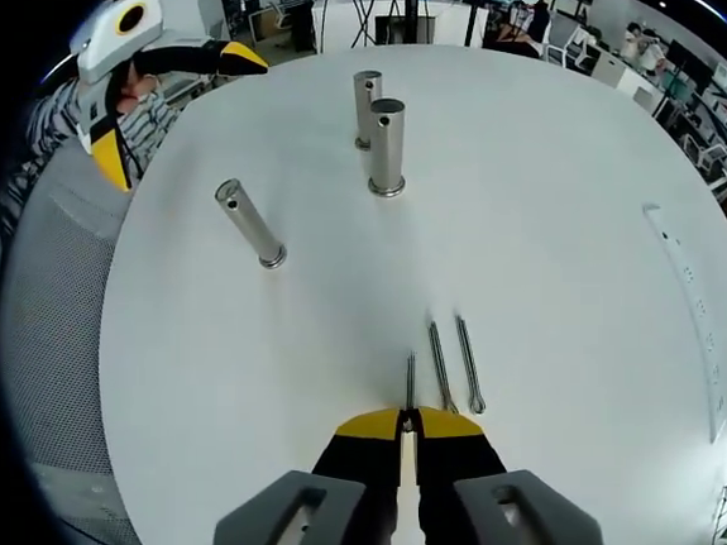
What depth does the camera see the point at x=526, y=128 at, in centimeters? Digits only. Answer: 21.7
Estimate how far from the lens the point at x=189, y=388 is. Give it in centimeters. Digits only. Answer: 13.1
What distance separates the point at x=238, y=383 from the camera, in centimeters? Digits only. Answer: 13.1
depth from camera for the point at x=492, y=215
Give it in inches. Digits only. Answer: 6.5
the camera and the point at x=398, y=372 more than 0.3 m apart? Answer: no
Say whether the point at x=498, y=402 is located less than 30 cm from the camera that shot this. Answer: yes
